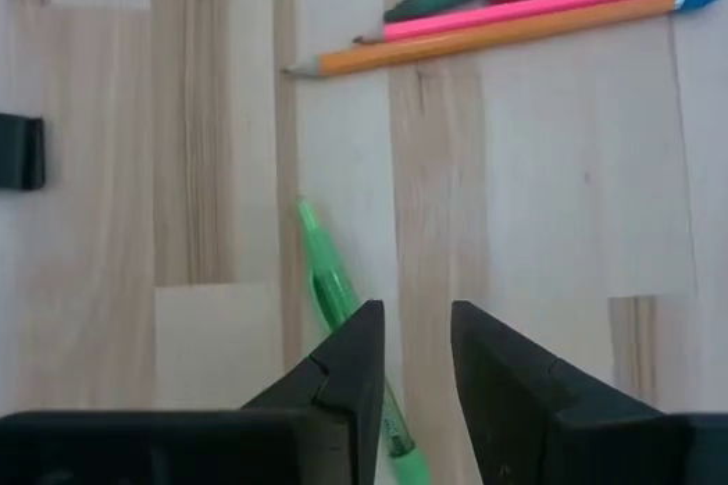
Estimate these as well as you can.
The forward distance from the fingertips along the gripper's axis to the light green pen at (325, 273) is five centimetres.
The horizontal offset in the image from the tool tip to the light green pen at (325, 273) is three centimetres left.
